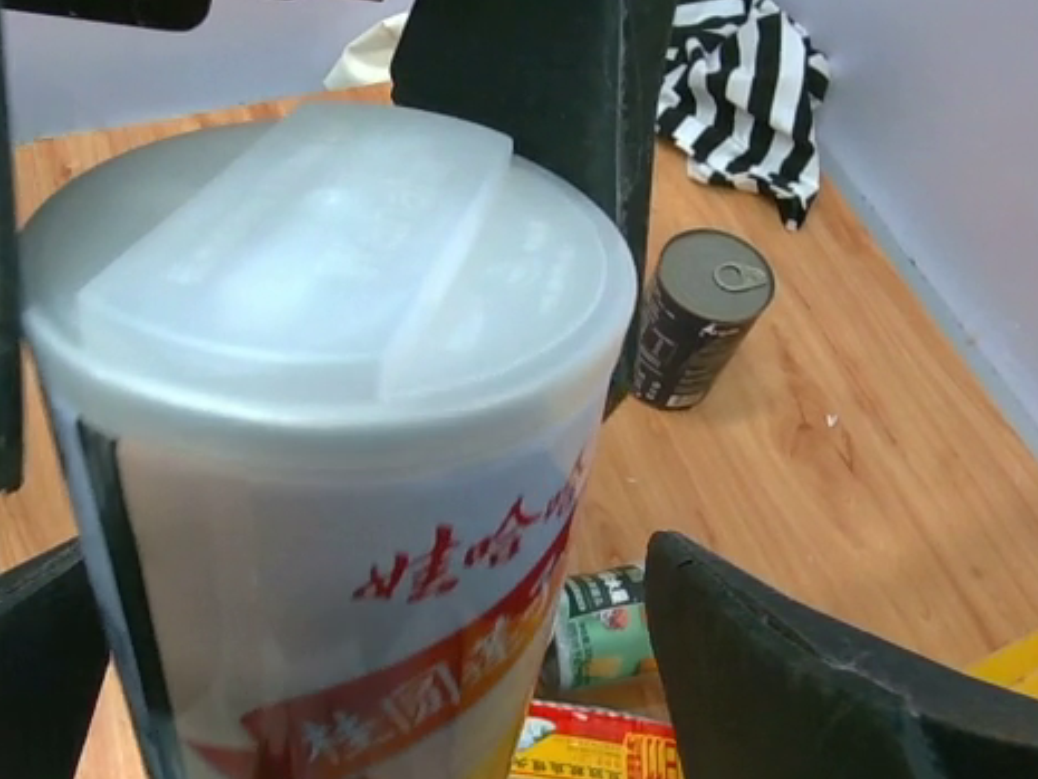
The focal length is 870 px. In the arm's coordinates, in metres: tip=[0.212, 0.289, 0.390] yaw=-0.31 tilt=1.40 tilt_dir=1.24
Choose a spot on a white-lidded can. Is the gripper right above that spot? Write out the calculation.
White-lidded can: at (324, 331)
Going straight down, the gripper lands at: (382, 552)
Error right in the image ~ -0.010 m
Error up in the image ~ -0.013 m (measured in the arm's xy plane; from this camera angle, the point appears above the landing spot)
Image right, in the arm's axes = (cos(yaw), sin(yaw)) = (cos(-0.31), sin(-0.31)) = (0.952, -0.305)
Image up, in the arm's axes = (-sin(yaw), cos(yaw)) = (0.305, 0.952)
Move = error right * image right + error up * image up = -0.010 * (0.952, -0.305) + (-0.013) * (0.305, 0.952) = (-0.013, -0.009) m
Goal = tip + move = (0.212, 0.289) + (-0.013, -0.009) = (0.199, 0.280) m
Length of the move = sqrt((-0.013)**2 + (-0.009)**2) = 0.016 m
Lined up (within 0.02 m)? 0.016 < 0.02, so yes
